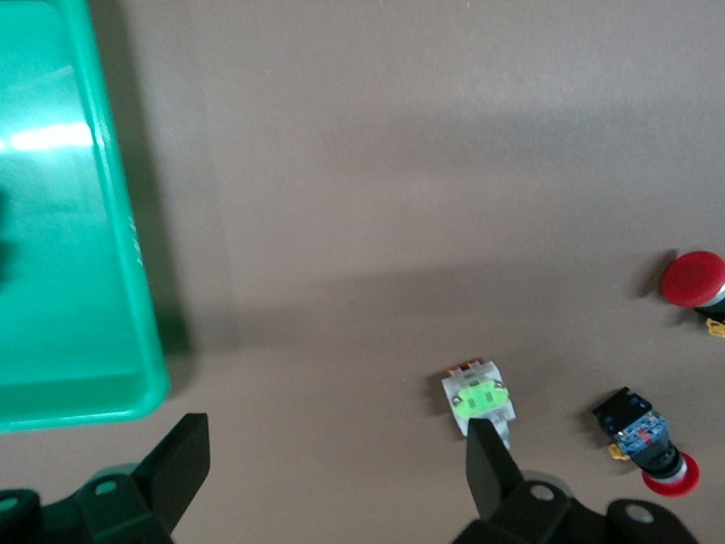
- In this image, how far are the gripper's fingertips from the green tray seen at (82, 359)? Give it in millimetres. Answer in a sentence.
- Distance is 208 millimetres.
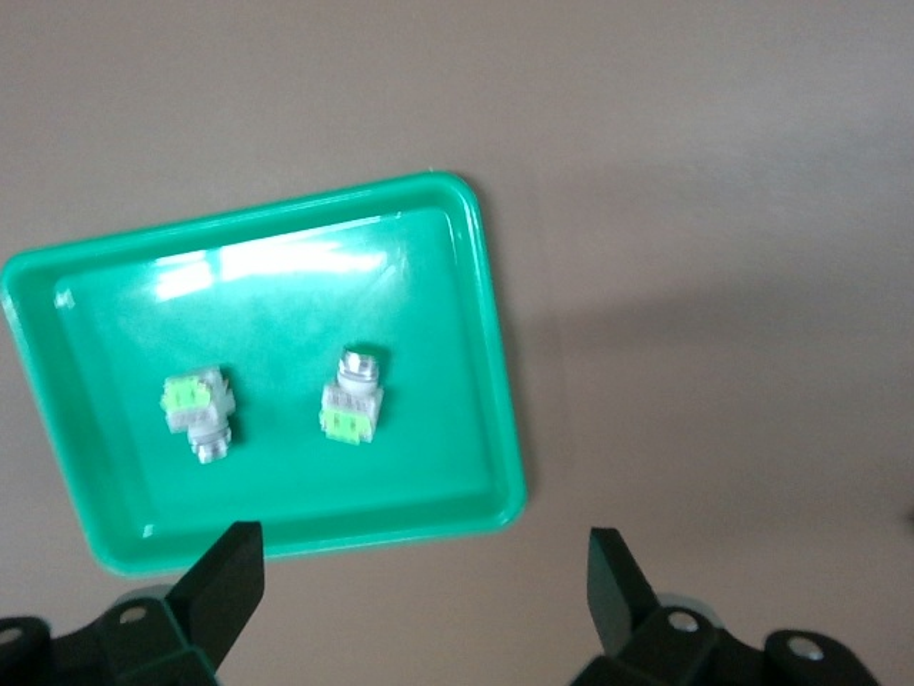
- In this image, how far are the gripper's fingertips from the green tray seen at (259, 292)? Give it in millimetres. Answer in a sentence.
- Distance is 287 millimetres.
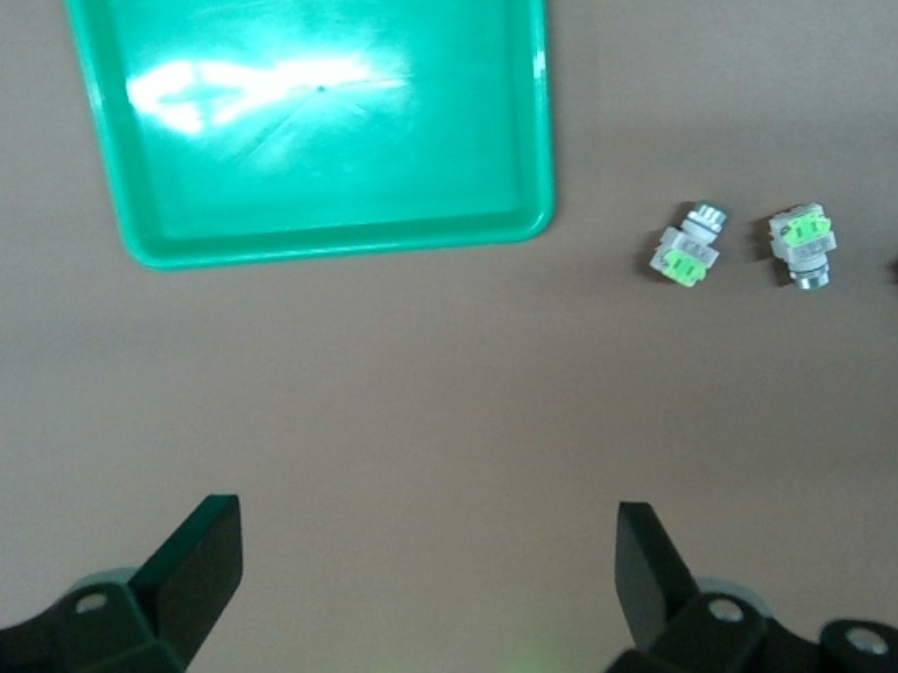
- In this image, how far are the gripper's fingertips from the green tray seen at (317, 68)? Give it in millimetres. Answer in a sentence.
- Distance is 409 millimetres.
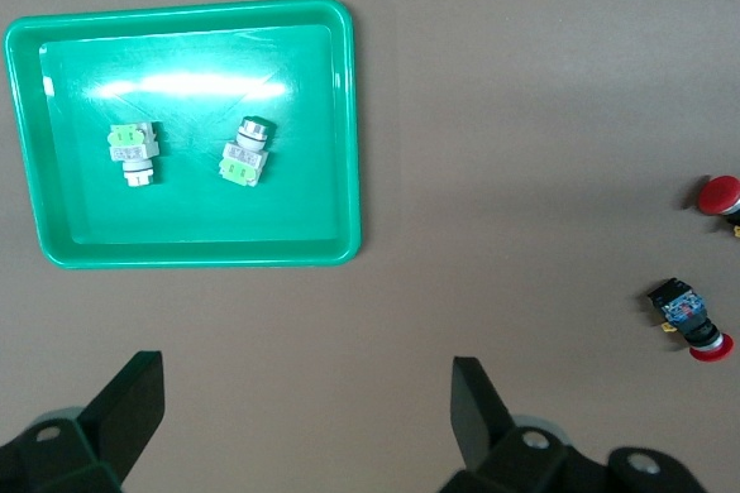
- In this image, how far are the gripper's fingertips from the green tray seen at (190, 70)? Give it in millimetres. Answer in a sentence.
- Distance is 395 millimetres.
